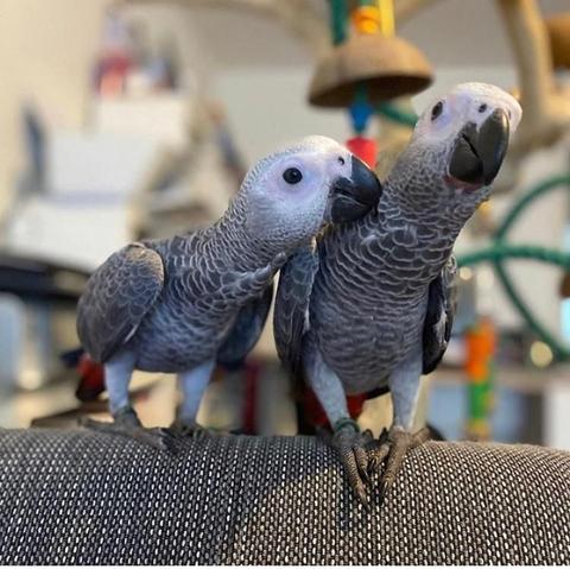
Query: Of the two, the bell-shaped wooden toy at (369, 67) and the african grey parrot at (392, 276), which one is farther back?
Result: bell-shaped wooden toy
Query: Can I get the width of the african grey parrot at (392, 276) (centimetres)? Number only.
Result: 9.6
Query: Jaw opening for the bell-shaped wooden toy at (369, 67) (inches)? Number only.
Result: 3.2
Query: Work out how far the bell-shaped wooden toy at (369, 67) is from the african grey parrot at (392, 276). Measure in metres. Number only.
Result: 0.175
